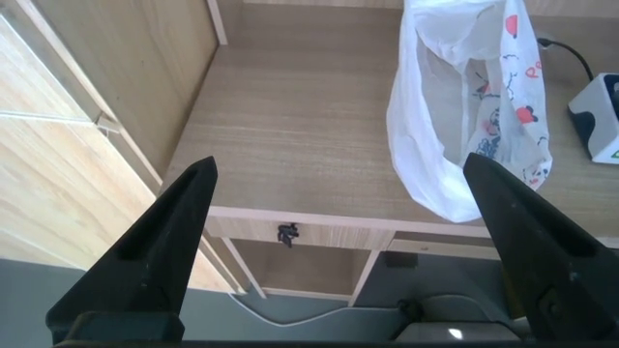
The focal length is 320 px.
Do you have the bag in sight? yes
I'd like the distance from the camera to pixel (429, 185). 13.2 inches
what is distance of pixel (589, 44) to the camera 22.2 inches
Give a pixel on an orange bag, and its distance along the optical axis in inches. not in the image
